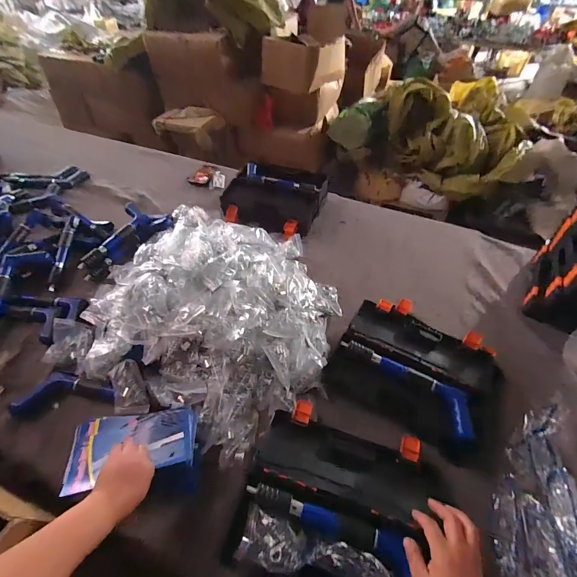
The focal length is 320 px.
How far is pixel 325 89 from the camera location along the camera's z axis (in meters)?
2.495

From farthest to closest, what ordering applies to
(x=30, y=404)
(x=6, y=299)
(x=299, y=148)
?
(x=299, y=148), (x=6, y=299), (x=30, y=404)

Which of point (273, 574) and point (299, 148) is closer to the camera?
point (273, 574)

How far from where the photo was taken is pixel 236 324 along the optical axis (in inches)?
28.79

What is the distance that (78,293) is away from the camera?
39.00 inches

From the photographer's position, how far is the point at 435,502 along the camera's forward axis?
46.6 cm

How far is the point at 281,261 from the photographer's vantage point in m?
0.928

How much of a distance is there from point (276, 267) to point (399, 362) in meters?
0.407

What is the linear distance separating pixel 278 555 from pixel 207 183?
1.298 metres

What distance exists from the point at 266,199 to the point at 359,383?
732 millimetres

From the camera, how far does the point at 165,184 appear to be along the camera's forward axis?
4.606ft

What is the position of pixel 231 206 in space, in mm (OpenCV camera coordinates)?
(-213, -302, 1182)

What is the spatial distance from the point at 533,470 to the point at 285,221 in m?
0.935

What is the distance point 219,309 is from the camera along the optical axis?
0.740 meters

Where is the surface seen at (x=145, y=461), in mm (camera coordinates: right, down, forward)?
(-238, 290, 523)

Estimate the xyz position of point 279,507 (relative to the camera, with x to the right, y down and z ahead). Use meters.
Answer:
(-0.015, 0.363, 0.516)

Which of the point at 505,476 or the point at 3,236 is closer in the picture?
the point at 505,476

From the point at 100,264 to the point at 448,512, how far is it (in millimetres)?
1051

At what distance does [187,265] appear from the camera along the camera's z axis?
78.1 centimetres

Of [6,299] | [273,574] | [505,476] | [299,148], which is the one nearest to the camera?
[273,574]

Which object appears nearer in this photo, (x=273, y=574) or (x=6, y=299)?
(x=273, y=574)

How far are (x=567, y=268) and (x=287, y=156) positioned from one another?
211.9cm

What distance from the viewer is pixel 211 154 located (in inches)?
92.49
